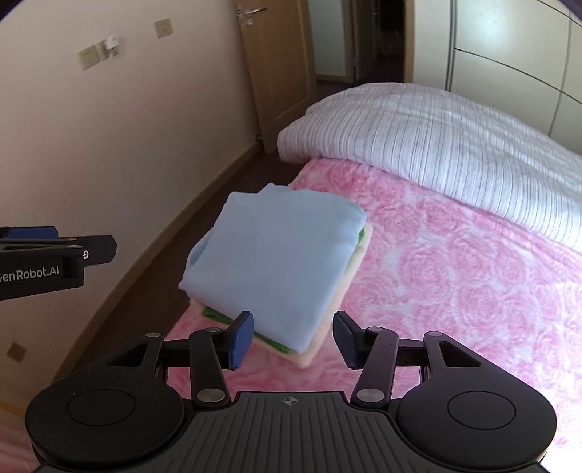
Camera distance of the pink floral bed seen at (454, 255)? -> 501 mm
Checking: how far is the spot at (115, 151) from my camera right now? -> 941 mm
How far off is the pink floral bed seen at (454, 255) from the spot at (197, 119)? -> 1389 mm
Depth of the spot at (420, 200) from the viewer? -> 596 mm
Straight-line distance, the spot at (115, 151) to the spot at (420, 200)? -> 1179 mm
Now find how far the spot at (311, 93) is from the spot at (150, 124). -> 1514 mm
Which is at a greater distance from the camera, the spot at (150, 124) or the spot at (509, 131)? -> the spot at (150, 124)
